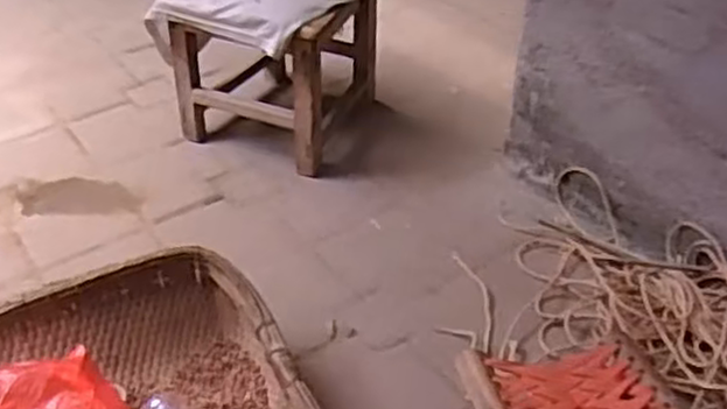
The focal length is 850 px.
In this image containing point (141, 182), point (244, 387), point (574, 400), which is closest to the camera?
point (574, 400)

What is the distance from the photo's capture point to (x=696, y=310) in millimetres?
1320

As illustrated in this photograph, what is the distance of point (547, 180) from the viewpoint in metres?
1.598

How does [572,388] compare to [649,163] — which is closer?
[572,388]

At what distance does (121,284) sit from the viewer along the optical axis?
3.847ft

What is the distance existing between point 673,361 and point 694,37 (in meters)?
0.462

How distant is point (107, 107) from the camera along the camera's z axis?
183.2 cm

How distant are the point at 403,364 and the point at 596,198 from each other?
1.660 feet

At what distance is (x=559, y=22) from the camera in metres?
1.448

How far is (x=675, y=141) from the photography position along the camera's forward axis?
1352 millimetres

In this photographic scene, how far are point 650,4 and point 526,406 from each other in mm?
650

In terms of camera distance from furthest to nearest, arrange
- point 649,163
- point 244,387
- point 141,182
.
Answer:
1. point 141,182
2. point 649,163
3. point 244,387

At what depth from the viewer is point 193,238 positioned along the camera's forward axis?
1481 mm

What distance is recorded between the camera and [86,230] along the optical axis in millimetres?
1494

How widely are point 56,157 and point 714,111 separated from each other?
1190mm

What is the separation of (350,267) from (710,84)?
60.9 cm

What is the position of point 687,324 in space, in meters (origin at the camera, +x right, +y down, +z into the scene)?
(0.473, 0.176, 1.311)

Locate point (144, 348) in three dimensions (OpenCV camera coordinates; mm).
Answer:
(-314, 205, 1191)

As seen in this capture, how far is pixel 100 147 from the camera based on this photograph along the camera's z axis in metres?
1.702

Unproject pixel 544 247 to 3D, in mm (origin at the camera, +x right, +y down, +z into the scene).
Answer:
(303, 72, 1481)

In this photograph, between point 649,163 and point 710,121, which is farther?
point 649,163

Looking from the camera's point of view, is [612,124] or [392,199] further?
[392,199]

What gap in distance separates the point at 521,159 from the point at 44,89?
1072mm
